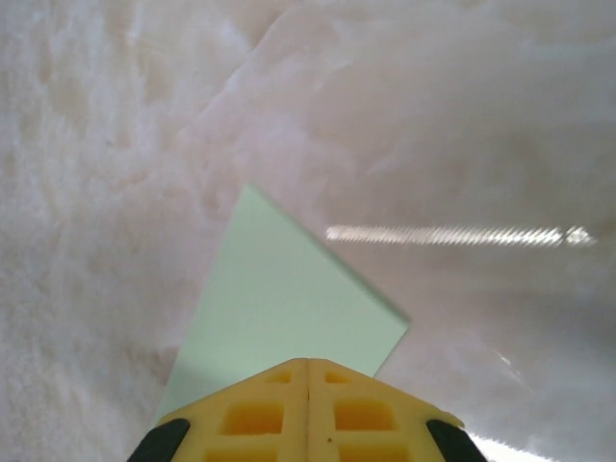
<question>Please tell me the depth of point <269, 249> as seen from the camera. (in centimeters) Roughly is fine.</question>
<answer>around 17cm</answer>
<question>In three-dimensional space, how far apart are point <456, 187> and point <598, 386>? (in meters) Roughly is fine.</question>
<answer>around 0.06m</answer>
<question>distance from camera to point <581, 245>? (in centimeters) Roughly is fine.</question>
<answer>around 10cm</answer>
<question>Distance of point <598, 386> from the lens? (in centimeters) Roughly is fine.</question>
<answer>around 10cm</answer>
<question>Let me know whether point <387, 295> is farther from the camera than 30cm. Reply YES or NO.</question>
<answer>NO</answer>
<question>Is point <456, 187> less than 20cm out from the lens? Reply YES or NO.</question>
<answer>YES</answer>
